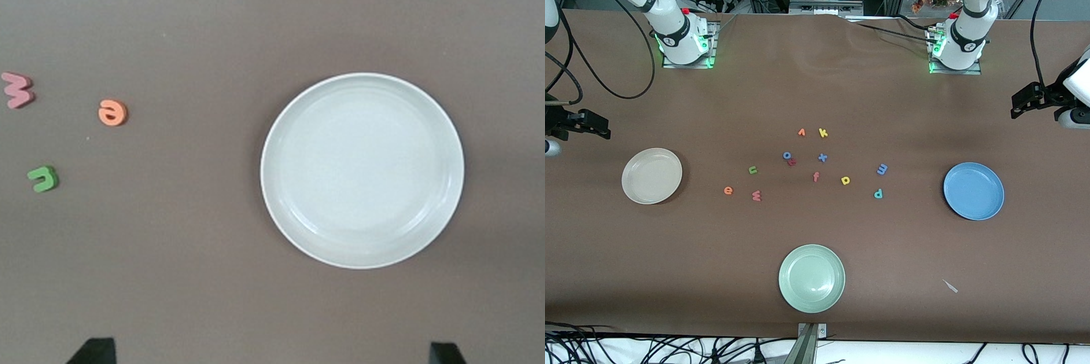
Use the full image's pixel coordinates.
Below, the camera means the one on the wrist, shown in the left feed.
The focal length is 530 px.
Prompt: If the jaws kept going straight ahead, would they pass within 2 inches of the beige plate seen at (361, 170)?
Response: nope

Prompt: What's the distance from my viewpoint to the beige plate seen at (361, 170)?
Response: Close to 21.2 inches.

